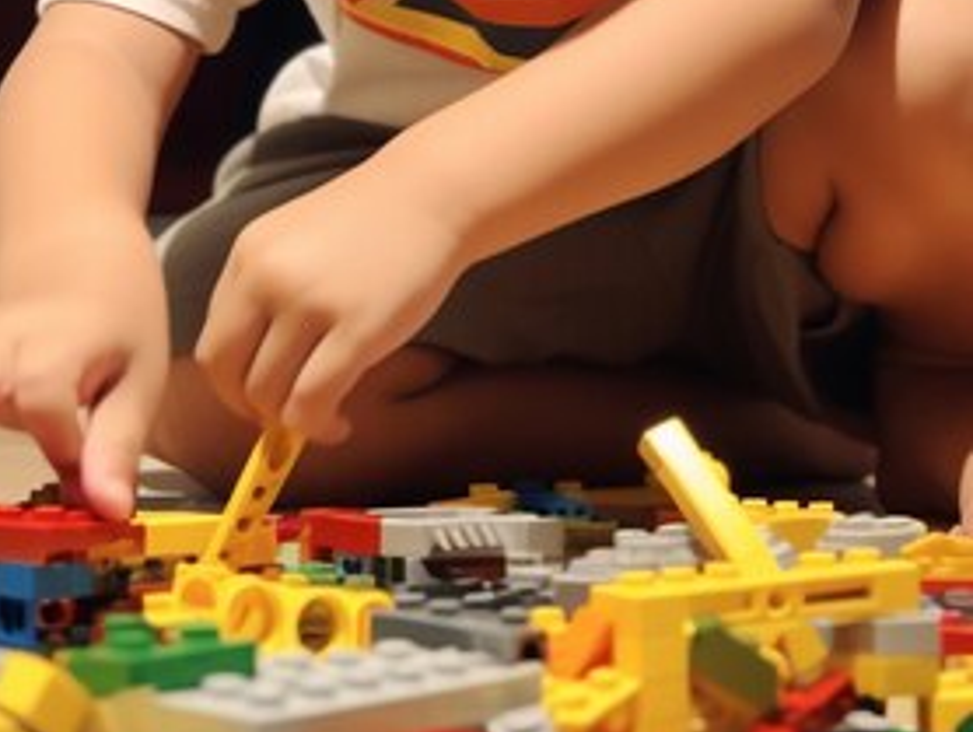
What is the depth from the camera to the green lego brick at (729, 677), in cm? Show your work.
Opposite edges: (689, 649), (780, 694)
Physical span across the line of sight ≈ 2.3 cm
Span in the image = √((780 − 689)² + (694 − 649)²) = 102 px
Focal length ≈ 2900 px
Distance = focal length × physical span / span in the image = 2900 × 2.3 / 102 = 65.4 cm
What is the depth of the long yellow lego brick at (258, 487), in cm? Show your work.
Opposite edges: (288, 429), (220, 562)
Physical span across the line of sight ≈ 4.3 cm
Span in the image = √((288 − 220)² + (562 − 429)²) = 149 px
Distance = focal length × physical span / span in the image = 2900 × 4.3 / 149 = 83.7 cm
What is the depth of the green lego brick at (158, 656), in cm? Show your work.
Opposite edges: (62, 662), (252, 645)
Physical span across the line of sight ≈ 4.0 cm
Span in the image = √((252 − 62)² + (662 − 645)²) = 191 px
Distance = focal length × physical span / span in the image = 2900 × 4.0 / 191 = 60.7 cm
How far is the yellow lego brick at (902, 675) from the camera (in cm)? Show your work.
Opposite edges: (854, 678), (936, 680)
Physical span across the line of sight ≈ 2.0 cm
Span in the image = √((936 − 854)² + (680 − 678)²) = 82 px
Distance = focal length × physical span / span in the image = 2900 × 2.0 / 82 = 70.7 cm
